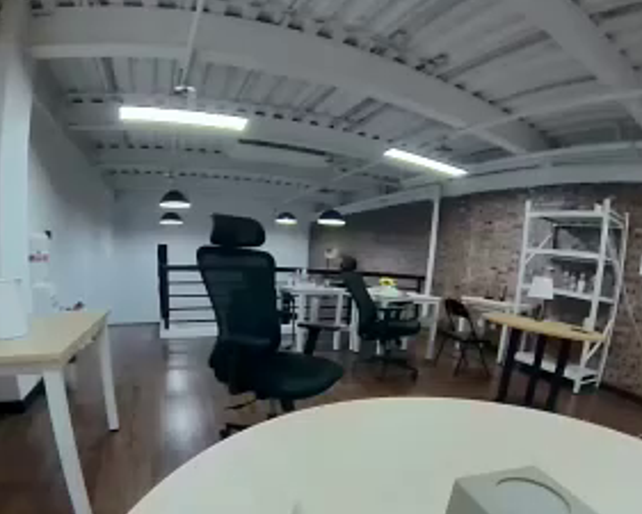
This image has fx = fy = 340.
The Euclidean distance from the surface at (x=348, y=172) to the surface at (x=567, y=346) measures 4.31 m.
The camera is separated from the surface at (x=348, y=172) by 5.86 m.
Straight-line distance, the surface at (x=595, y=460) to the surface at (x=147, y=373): 3.24 m.
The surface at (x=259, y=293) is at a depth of 1.79 m.
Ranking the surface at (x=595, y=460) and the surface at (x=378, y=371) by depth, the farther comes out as the surface at (x=378, y=371).
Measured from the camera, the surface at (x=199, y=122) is 3.26 m away.
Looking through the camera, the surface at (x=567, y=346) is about 2.29 m away.
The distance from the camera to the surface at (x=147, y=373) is 2.81 m.
